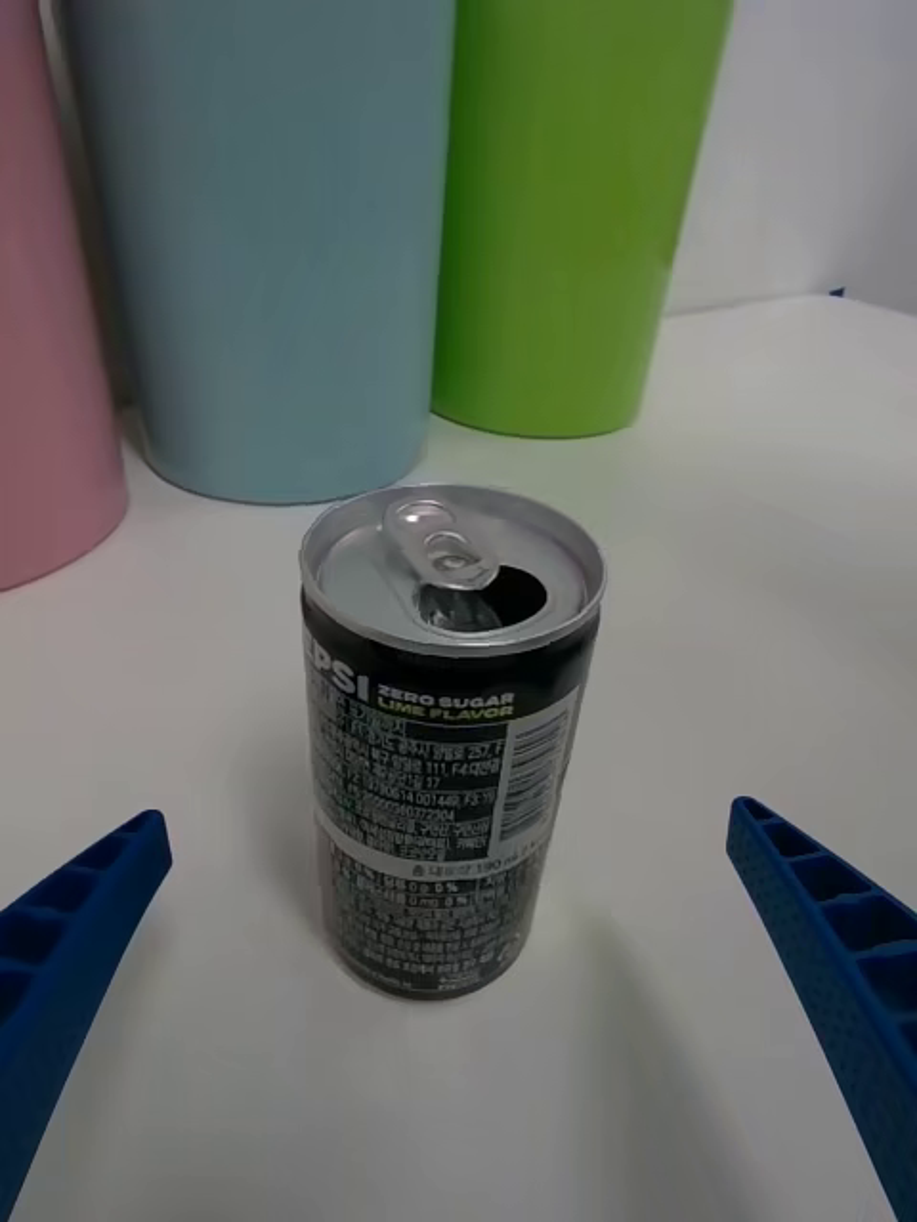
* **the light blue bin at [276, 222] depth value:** 11.1 in
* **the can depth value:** 4.3 in
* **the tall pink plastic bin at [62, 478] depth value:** 11.3 in
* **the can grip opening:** 1.8 in
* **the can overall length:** 4.3 in
